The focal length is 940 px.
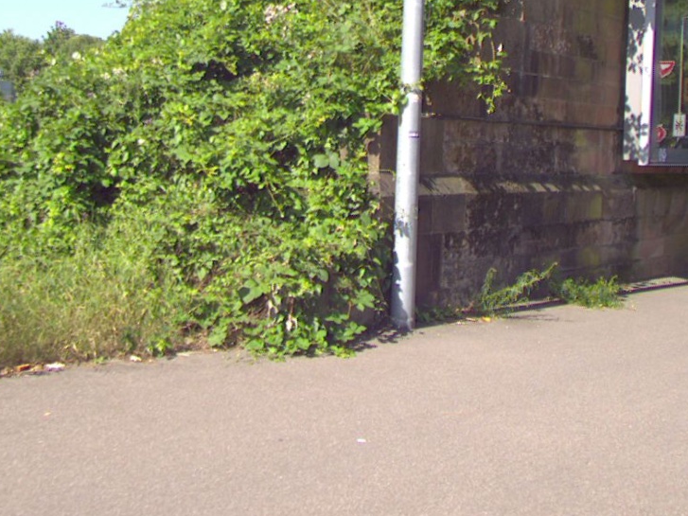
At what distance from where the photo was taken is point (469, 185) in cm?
771

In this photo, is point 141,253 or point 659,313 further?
point 659,313

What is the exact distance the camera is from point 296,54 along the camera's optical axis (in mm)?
8260

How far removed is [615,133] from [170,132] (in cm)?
466

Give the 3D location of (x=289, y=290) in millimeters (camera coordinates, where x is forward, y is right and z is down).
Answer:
(6179, -366, 200)

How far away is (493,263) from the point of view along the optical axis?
8045 millimetres

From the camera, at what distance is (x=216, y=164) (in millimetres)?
7363

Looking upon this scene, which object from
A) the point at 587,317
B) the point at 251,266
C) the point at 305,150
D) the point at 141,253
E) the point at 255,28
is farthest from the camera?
the point at 255,28

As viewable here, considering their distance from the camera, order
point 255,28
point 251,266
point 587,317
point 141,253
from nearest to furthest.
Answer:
point 251,266
point 141,253
point 587,317
point 255,28

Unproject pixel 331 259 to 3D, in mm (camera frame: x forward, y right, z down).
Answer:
(6434, -96, 10)

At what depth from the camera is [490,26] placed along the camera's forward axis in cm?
782

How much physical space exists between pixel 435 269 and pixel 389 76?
1.48m

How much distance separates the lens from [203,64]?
8.65m

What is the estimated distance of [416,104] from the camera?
23.9 feet

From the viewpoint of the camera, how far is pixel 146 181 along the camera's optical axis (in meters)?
7.00

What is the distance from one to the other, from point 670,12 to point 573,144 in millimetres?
1993

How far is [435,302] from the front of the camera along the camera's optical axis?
7.45 m

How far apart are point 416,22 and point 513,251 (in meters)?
2.06

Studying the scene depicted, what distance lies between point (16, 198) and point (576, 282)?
4.94 meters

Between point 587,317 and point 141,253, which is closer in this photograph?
point 141,253

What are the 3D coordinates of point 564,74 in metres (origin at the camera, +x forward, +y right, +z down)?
(8.89, 2.04, -1.66)

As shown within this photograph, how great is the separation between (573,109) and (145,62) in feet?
13.5

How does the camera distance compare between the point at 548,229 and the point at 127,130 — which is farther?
the point at 548,229
